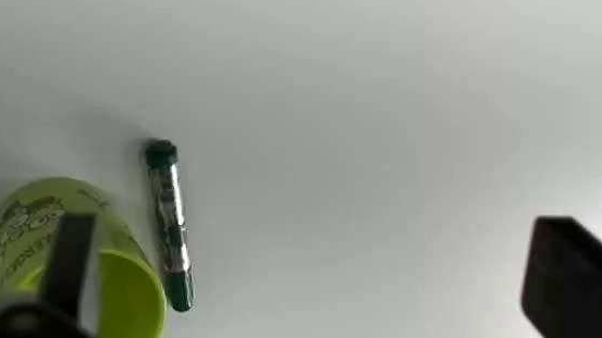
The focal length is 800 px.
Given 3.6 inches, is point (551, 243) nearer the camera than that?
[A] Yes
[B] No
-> B
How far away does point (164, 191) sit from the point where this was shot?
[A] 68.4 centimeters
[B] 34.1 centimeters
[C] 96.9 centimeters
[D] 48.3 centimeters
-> D
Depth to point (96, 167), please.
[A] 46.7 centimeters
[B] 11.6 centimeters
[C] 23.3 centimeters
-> A
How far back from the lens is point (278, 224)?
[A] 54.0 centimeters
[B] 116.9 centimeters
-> A
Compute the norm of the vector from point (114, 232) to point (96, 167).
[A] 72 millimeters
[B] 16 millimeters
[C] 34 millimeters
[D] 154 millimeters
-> A
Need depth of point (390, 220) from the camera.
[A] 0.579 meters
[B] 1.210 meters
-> A
